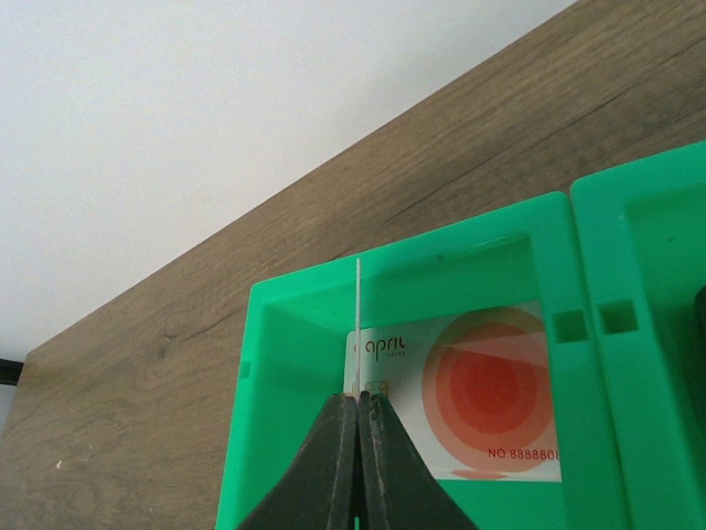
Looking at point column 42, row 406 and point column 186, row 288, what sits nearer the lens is point column 186, row 288.
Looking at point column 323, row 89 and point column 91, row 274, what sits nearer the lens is point column 323, row 89.
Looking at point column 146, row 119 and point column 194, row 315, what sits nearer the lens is point column 146, row 119.
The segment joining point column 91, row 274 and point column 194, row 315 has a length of 16 cm.
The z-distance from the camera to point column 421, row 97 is 27 cm.
